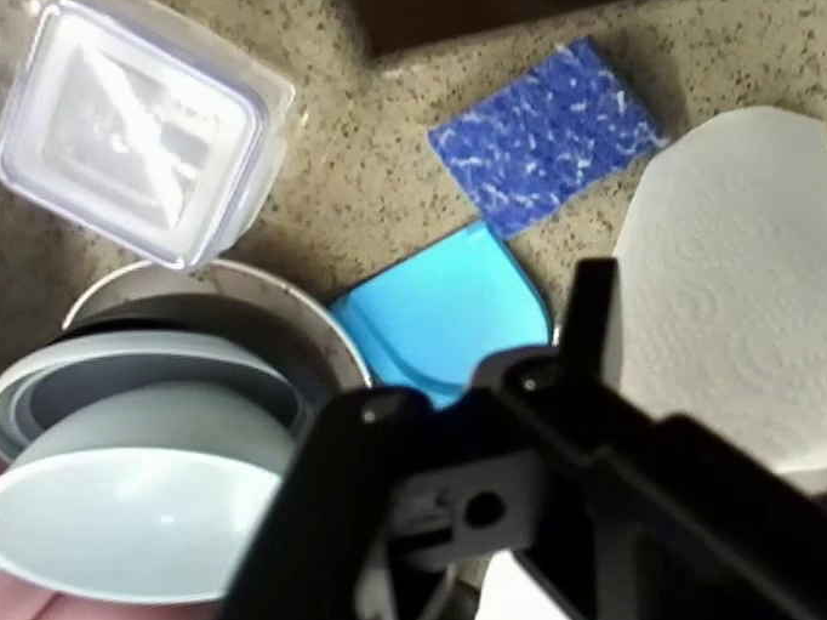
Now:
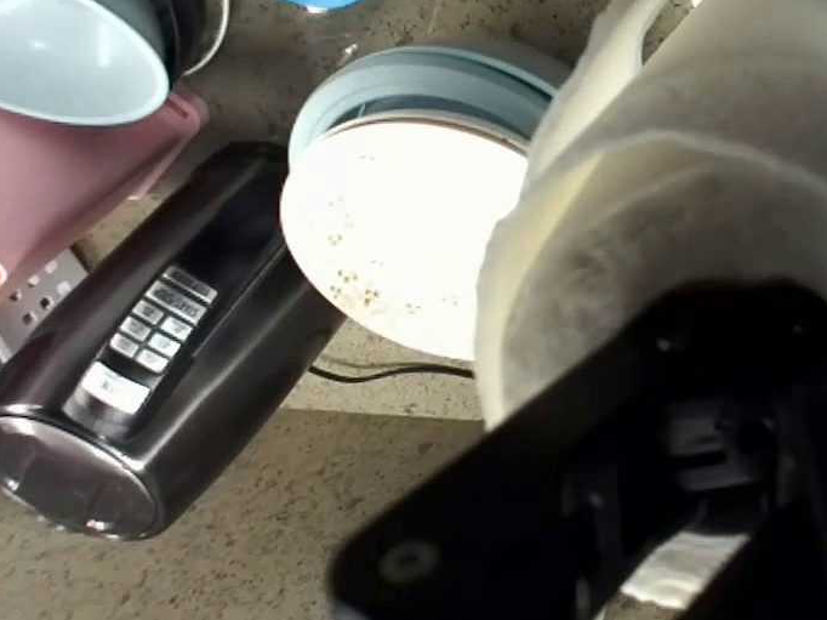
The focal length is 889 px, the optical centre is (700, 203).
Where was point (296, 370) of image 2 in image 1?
out of view
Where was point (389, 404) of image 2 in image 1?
out of view
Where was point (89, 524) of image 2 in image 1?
out of view
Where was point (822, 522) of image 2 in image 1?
on the gripper
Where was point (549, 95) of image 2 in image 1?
hidden
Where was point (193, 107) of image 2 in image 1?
hidden
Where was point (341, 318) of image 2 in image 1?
out of view
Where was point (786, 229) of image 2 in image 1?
moved
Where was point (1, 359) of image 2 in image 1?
out of view
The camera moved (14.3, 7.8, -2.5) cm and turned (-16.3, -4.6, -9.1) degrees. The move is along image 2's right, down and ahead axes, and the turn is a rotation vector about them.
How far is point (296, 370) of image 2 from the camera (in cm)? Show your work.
Same point in image 1: out of view, so can't triangulate
Estimated depth ≈ 60.2 cm
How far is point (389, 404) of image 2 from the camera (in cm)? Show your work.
Same point in image 1: out of view, so can't triangulate
Estimated depth ≈ 80.3 cm
